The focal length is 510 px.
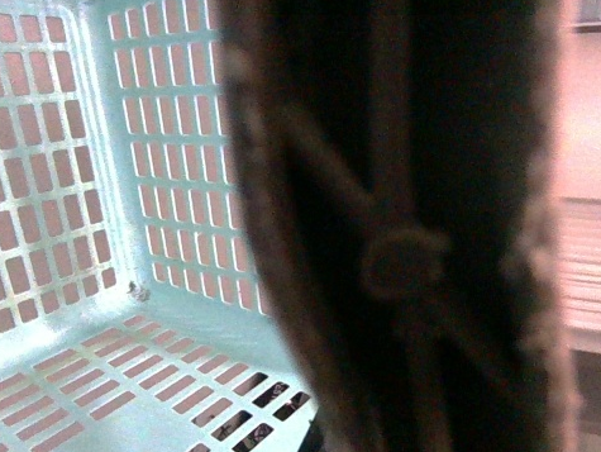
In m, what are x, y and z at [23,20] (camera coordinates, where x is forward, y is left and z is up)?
(0.276, 0.144, 0.106)

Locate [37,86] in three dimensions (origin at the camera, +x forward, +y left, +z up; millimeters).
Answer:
(286, 143, 75)

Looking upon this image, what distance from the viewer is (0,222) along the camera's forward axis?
0.928ft

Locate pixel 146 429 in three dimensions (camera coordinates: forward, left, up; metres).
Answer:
(0.248, 0.077, -0.101)

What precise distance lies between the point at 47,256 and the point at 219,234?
104mm

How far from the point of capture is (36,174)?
0.29 meters

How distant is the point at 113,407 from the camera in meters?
0.26

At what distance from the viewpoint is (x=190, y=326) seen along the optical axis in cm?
31.6

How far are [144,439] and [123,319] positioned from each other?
10.7cm

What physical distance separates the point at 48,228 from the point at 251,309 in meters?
0.13

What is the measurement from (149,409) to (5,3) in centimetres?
21.9

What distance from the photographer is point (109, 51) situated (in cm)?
29.6

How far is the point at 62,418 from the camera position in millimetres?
256

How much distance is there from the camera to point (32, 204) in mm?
294

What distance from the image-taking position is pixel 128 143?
0.31 m

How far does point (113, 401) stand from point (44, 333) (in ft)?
0.25

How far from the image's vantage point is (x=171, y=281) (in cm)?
33.2

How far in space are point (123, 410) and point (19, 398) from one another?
0.196ft
